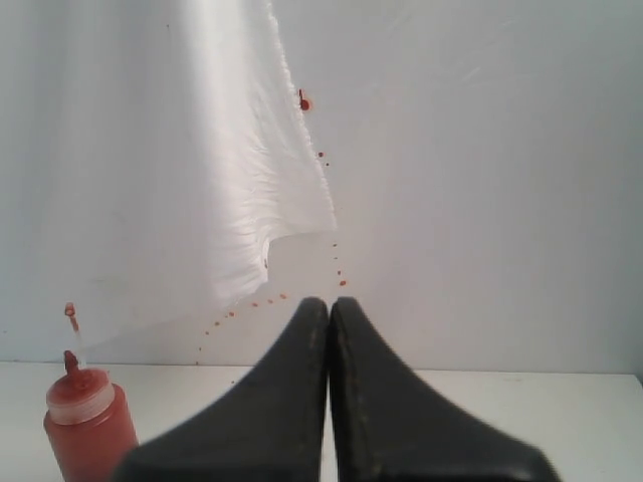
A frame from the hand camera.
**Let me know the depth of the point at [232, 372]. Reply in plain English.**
The point at [232, 372] sits about 743mm away.

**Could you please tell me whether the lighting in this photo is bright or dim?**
Fairly bright

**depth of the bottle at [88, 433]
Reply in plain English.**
450mm from the camera.

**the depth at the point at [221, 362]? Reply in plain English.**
I'd estimate 756mm.

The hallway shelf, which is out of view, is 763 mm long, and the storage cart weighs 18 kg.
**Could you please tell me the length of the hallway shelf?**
The hallway shelf is 763 mm long.

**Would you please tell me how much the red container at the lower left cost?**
I can't tell from the photo.

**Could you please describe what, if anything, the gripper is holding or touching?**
The gripper doesn't appear to be holding anything.

